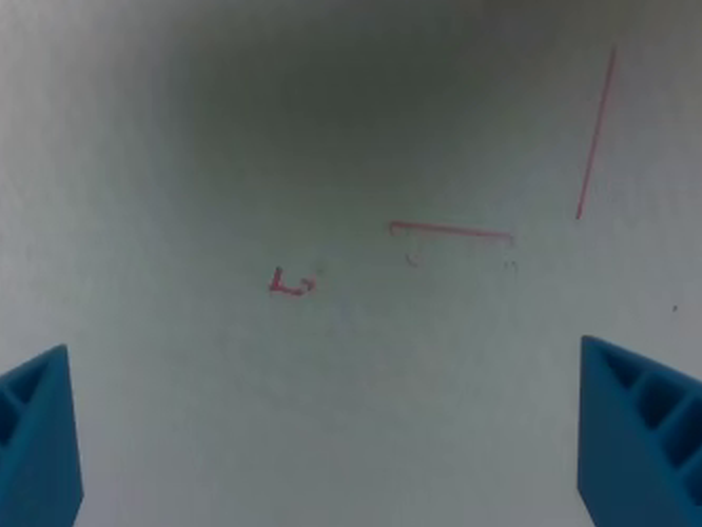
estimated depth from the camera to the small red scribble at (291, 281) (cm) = 35.0
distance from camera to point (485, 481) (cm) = 37.3
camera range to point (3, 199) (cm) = 34.0
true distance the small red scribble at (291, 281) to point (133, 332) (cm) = 4.7
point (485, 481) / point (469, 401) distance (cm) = 2.7
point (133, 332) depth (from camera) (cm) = 35.3
